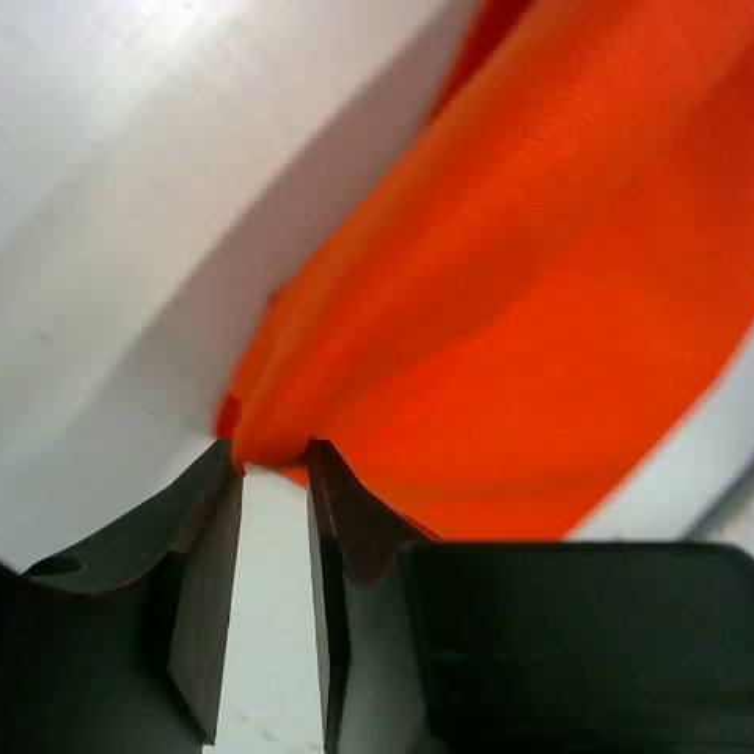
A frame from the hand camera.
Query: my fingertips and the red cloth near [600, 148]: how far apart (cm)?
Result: 10.3 centimeters from the fingertips.
